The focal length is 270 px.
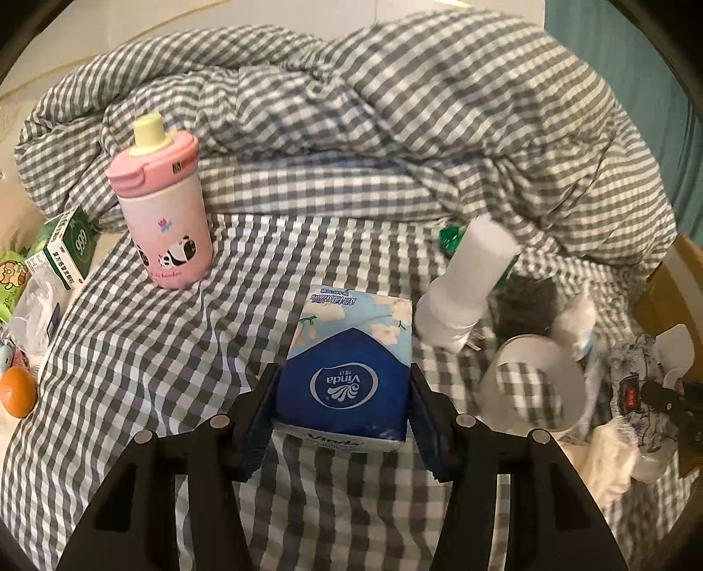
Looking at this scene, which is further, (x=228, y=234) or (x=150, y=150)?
(x=228, y=234)

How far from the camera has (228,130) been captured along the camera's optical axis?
0.737 ft

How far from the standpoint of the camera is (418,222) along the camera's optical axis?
0.979 ft

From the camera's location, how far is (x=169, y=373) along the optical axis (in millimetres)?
158

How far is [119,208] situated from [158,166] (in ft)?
0.685

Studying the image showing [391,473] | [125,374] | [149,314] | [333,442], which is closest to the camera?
[333,442]

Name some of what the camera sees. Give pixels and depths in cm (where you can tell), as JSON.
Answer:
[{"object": "pink panda bottle", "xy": [164, 210], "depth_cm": 17.5}, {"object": "tape roll", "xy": [532, 381], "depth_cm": 16.8}, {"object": "blue Vinda tissue pack", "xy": [346, 365], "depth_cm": 10.1}, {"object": "bunched checked duvet", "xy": [395, 122], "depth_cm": 21.1}, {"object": "white cylinder", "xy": [466, 286], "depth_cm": 14.8}, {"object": "green box", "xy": [66, 247]}]

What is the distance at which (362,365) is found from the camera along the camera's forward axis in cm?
10.1

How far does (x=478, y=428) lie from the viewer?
0.070 m

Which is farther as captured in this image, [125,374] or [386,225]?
[386,225]

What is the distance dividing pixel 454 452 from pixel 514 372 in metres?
0.152

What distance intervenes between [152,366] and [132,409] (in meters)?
0.037

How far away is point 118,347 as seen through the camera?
164 millimetres

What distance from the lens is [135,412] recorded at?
0.448 ft

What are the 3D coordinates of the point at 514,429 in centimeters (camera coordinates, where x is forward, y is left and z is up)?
(12.4, -10.4, -7.7)

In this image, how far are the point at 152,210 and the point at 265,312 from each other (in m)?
0.127

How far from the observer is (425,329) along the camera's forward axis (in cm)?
18.7

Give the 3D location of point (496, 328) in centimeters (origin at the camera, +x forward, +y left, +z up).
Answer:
(19.8, -12.9, -2.3)
